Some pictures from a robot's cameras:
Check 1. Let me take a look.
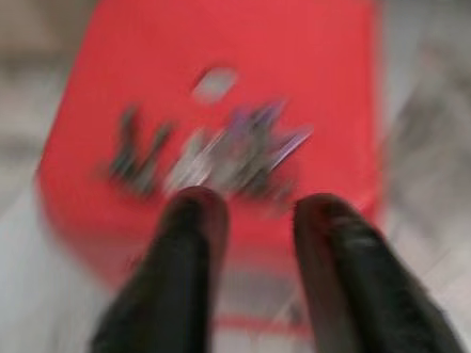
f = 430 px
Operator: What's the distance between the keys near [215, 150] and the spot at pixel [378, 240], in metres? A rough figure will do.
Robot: Somewhere around 0.25 m.
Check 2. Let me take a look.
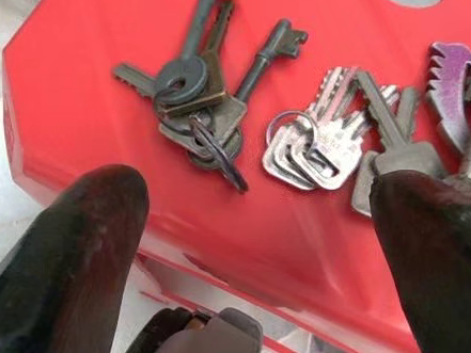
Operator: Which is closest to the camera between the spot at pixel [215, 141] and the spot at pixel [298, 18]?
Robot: Pretty sure it's the spot at pixel [215, 141].
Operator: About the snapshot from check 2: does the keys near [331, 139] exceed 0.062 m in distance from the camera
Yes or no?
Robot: yes
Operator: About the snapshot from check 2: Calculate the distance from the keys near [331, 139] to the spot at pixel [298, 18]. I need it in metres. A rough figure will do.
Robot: The distance is about 0.05 m.
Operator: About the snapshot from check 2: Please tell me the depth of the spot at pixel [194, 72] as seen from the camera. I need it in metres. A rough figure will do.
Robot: Maybe 0.14 m.
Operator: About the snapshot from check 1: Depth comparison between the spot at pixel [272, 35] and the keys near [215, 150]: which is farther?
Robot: It's the spot at pixel [272, 35].
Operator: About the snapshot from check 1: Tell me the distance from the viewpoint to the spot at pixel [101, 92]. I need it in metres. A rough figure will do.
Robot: 0.36 m.
